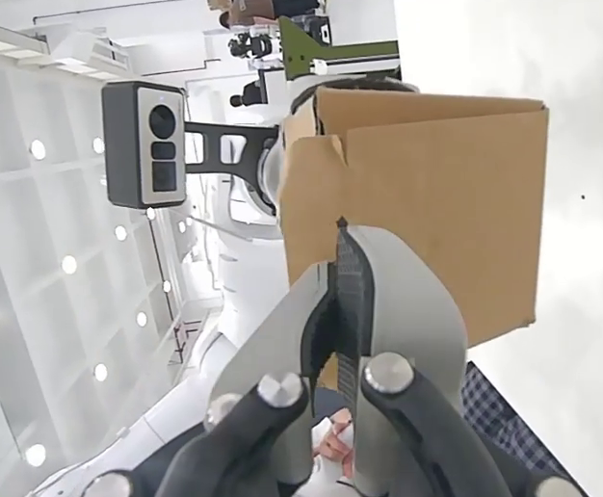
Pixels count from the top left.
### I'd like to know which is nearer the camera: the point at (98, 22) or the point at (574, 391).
the point at (574, 391)

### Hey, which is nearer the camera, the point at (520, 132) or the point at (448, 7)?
the point at (520, 132)

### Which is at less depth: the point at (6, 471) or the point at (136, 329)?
the point at (6, 471)

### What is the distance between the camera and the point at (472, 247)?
163 mm

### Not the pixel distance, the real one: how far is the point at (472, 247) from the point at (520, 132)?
45 mm

